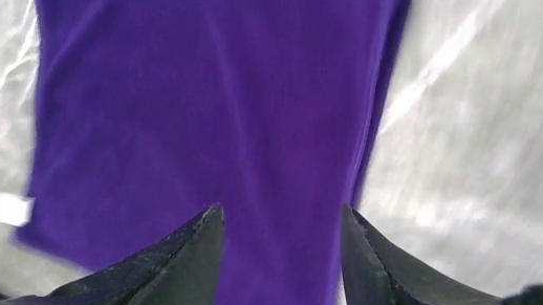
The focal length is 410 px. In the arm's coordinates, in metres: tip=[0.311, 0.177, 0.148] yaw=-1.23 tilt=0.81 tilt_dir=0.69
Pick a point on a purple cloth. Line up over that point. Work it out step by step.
Purple cloth: at (210, 74)
Where the gripper would land: (357, 168)
Gap right in the picture ≈ -0.109 m
Gap up in the picture ≈ 0.065 m
Picture right, in the arm's axes = (cos(yaw), sin(yaw)) = (cos(-1.23), sin(-1.23)) = (0.334, -0.942)
Picture up, in the arm's axes = (-sin(yaw), cos(yaw)) = (0.942, 0.334)
Move = gap right × picture right + gap up × picture up = -0.109 × (0.334, -0.942) + 0.065 × (0.942, 0.334) = (0.025, 0.124) m
New position = tip + move = (0.311, 0.177) + (0.025, 0.124) = (0.336, 0.301) m
Distance to move = √(0.025² + 0.124²) = 0.126 m
Lined up already (within 0.02 m)? 0.126 ≥ 0.02, so no
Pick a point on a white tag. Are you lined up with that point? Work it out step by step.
White tag: at (9, 209)
Where the gripper would land: (357, 168)
Gap right in the picture ≈ -0.336 m
Gap up in the picture ≈ -0.054 m
Picture right, in the arm's axes = (cos(yaw), sin(yaw)) = (cos(-1.23), sin(-1.23)) = (0.334, -0.942)
Picture up, in the arm's axes = (-sin(yaw), cos(yaw)) = (0.942, 0.334)
Move = gap right × picture right + gap up × picture up = -0.336 × (0.334, -0.942) + (-0.054) × (0.942, 0.334) = (-0.163, 0.298) m
New position = tip + move = (0.311, 0.177) + (-0.163, 0.298) = (0.148, 0.475) m
Distance to move = √((-0.163)² + 0.298²) = 0.340 m
Lined up (within 0.02 m)? 0.340 ≥ 0.02, so no
